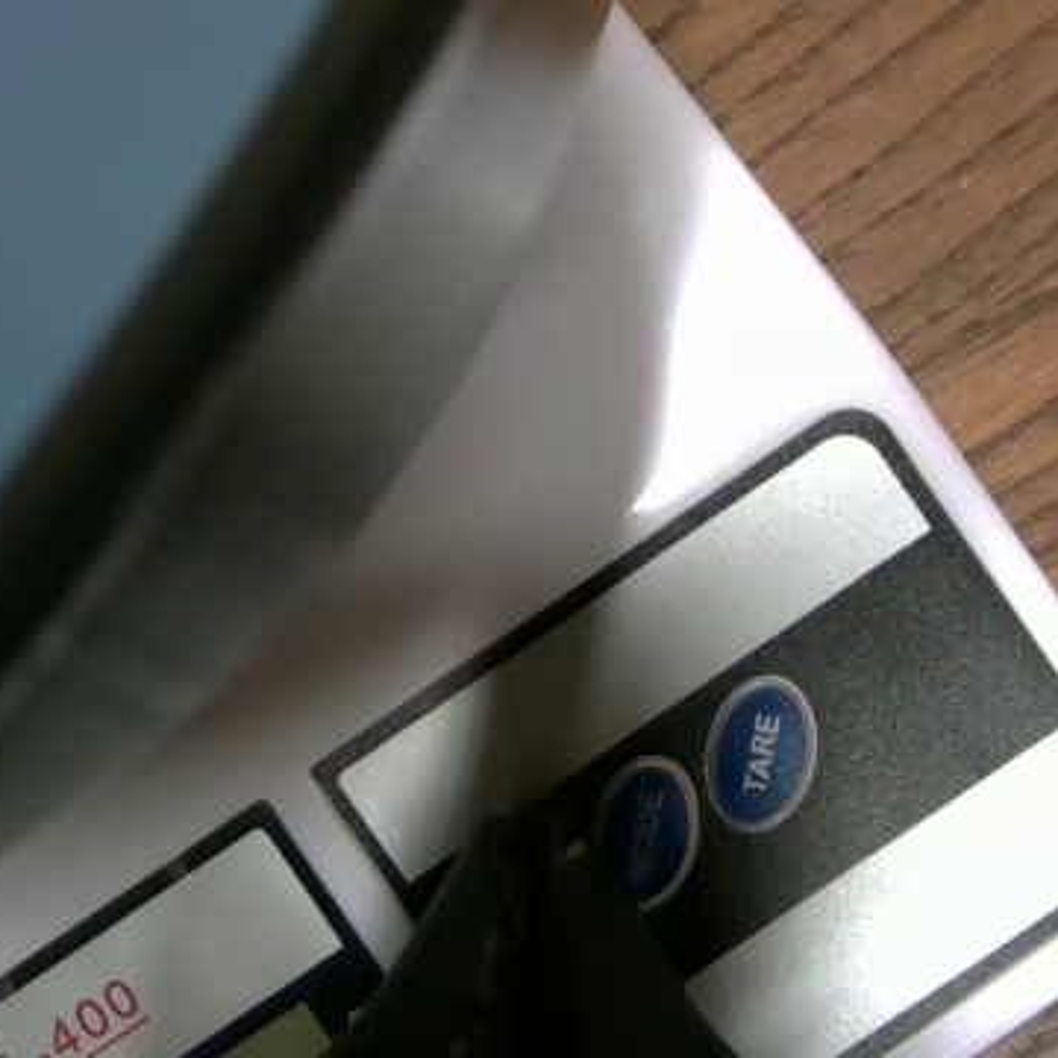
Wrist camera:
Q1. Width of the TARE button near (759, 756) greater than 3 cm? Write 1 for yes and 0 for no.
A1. 0

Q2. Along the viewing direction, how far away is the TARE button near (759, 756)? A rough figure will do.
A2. I'd estimate 10 cm.

